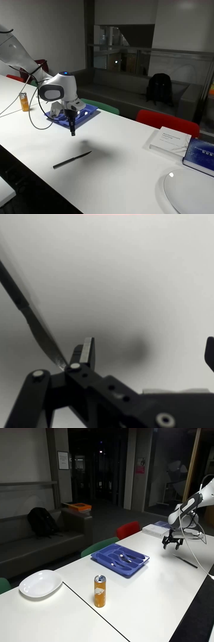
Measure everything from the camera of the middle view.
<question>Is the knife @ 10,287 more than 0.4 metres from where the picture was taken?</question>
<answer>nope</answer>
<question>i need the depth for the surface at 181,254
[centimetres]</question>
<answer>The surface at 181,254 sits about 23.9 centimetres away.</answer>
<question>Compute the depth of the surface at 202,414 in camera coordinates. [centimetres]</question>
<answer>Looks like 7.7 centimetres.</answer>
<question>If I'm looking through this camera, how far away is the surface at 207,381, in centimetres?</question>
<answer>Around 31.0 centimetres.</answer>
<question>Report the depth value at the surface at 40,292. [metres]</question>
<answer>Approximately 0.251 metres.</answer>
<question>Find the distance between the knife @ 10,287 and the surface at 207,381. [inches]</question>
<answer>They're about 11.3 inches apart.</answer>
